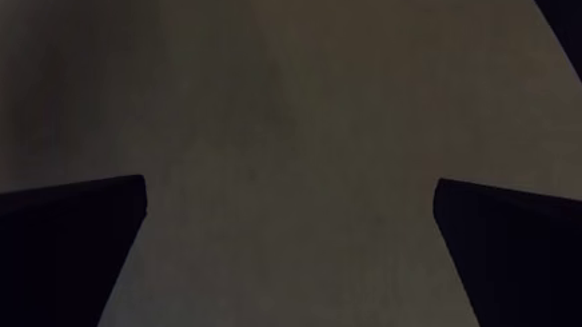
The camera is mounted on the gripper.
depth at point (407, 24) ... 29cm.
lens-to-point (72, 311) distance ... 8cm.
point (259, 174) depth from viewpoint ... 27cm.
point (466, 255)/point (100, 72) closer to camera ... Point (466, 255).
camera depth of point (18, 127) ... 28cm.
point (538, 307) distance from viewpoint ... 7cm.
